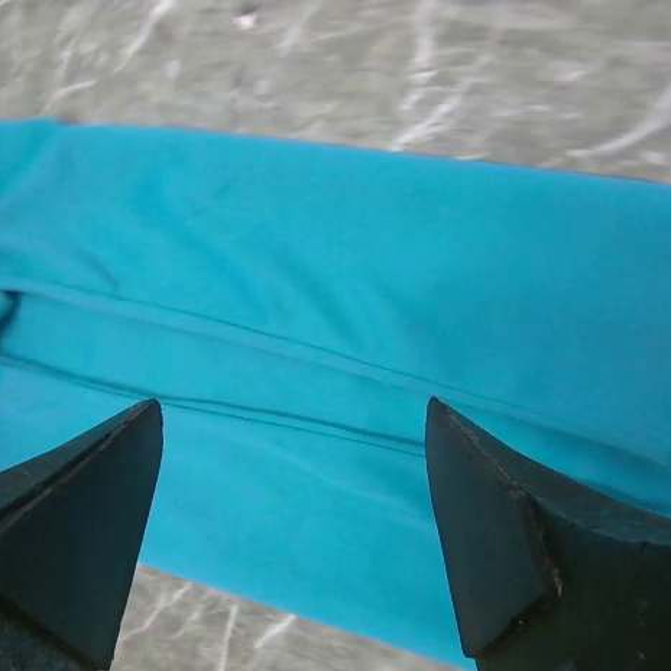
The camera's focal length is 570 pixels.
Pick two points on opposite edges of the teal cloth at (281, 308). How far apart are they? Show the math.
True span: about 23.0 cm
Opposite edges: (247, 594), (302, 144)
Span in pixels = sqrt((302 - 247)^2 + (594 - 144)^2) = 453 px
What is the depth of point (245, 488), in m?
0.292
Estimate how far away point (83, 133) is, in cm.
31.3
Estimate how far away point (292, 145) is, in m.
0.279
